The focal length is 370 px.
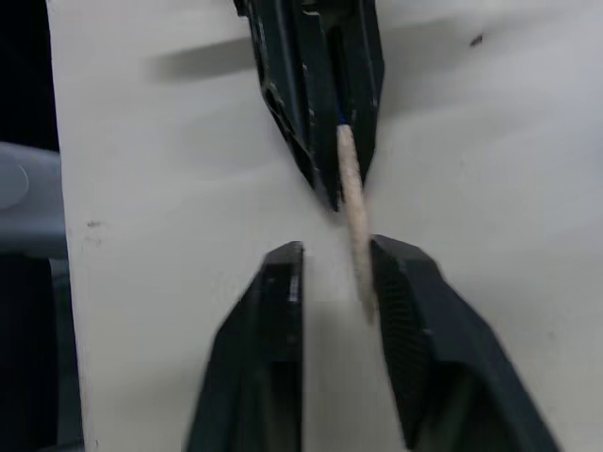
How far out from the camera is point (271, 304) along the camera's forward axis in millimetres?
72

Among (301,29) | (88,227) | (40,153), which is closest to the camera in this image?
(301,29)

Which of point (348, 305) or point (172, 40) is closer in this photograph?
point (348, 305)

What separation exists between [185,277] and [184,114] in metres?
0.064

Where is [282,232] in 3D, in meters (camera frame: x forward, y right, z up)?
(0.120, -0.006, -0.003)

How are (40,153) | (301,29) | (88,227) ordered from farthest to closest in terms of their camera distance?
(40,153) > (88,227) > (301,29)

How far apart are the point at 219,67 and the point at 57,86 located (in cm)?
6.6

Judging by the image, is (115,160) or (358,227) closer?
(358,227)

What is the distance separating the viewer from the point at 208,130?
13.7 cm

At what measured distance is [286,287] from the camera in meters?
0.076

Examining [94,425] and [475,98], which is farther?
[475,98]

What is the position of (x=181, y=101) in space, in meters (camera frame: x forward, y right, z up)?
(0.142, -0.047, 0.047)

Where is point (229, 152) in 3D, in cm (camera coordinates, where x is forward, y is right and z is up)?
(13.3, -2.6, 2.6)

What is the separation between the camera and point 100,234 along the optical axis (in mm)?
124

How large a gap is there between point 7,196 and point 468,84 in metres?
0.339

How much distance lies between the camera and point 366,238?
4.15 inches

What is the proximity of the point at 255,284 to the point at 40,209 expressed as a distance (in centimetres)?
31.1

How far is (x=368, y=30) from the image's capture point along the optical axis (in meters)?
0.106

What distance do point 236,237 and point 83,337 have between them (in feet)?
0.184

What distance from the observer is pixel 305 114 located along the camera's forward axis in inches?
4.05

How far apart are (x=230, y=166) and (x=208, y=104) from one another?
2.9 centimetres

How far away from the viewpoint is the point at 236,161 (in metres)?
0.131

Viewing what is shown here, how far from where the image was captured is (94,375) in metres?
0.109
